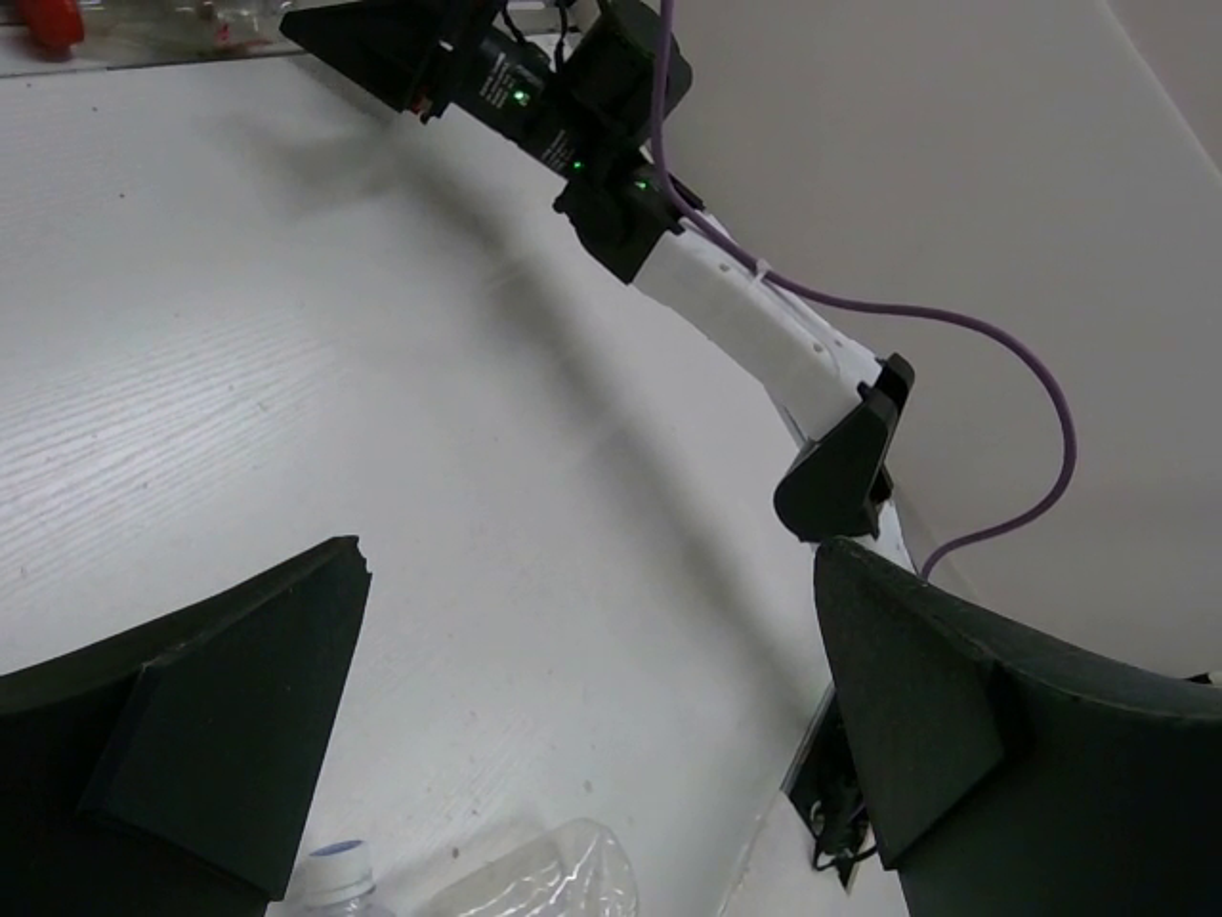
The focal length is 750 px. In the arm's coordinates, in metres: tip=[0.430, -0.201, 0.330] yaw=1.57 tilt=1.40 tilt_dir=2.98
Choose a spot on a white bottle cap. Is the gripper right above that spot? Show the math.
White bottle cap: at (340, 875)
Spot straight below the gripper: (175, 712)
Offset right in the picture ~ 0.077 m
Offset up in the picture ~ -0.071 m
Picture right, in the arm's axes = (cos(yaw), sin(yaw)) = (cos(1.57), sin(1.57)) = (0.001, 1.000)
Picture up, in the arm's axes = (-sin(yaw), cos(yaw)) = (-1.000, 0.001)
Move = offset right * picture right + offset up * picture up = 0.077 * (0.001, 1.000) + (-0.071) * (-1.000, 0.001) = (0.071, 0.077) m
New position = tip + move = (0.430, -0.201) + (0.071, 0.077) = (0.501, -0.124) m
Distance to move = sqrt(0.071**2 + 0.077**2) = 0.105 m
Lined up (within 0.02 m)? 0.105 >= 0.02, so no
